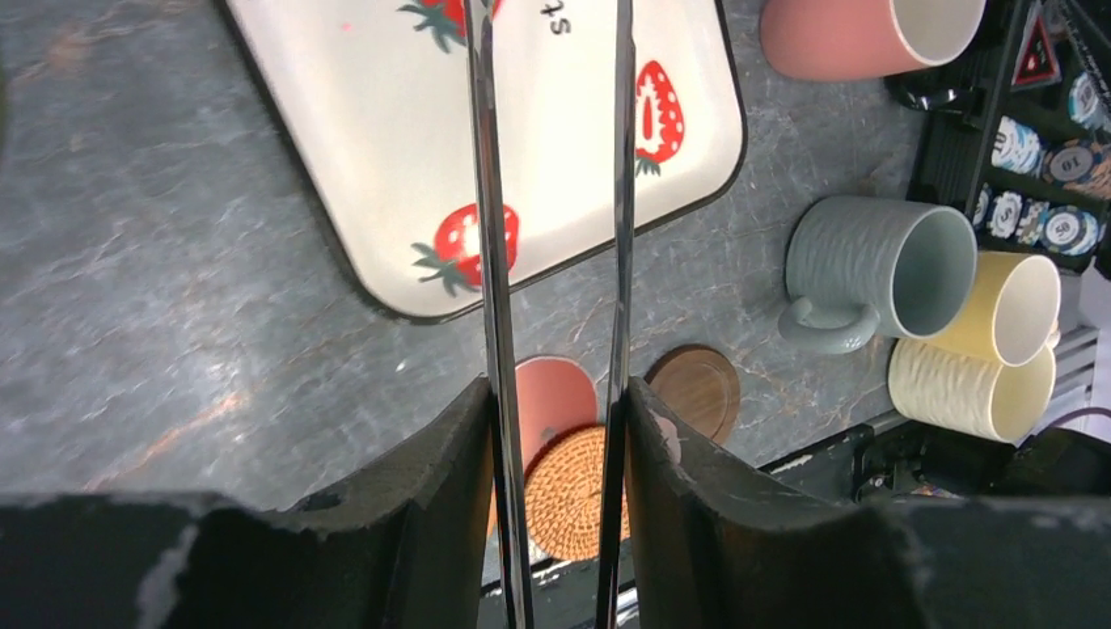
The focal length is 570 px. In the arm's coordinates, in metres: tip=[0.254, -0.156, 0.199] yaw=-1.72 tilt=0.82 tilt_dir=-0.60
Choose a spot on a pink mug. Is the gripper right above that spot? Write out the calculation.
Pink mug: pixel (831, 39)
Spot straight below the gripper: (424, 303)
Offset right in the image ≈ 0.231 m
Offset up in the image ≈ 0.146 m
Image right, in the arm's axes = (cos(yaw), sin(yaw)) = (cos(-1.72), sin(-1.72)) = (-0.149, -0.989)
Image up, in the arm's axes = (-sin(yaw), cos(yaw)) = (0.989, -0.149)
Move = offset right × image right + offset up × image up = 0.231 × (-0.149, -0.989) + 0.146 × (0.989, -0.149) = (0.110, -0.250) m
New position = tip + move = (0.254, -0.156) + (0.110, -0.250) = (0.364, -0.406) m
Distance to move = √(0.110² + (-0.250)²) = 0.273 m
Lined up (within 0.02 m)? 0.273 ≥ 0.02, so no
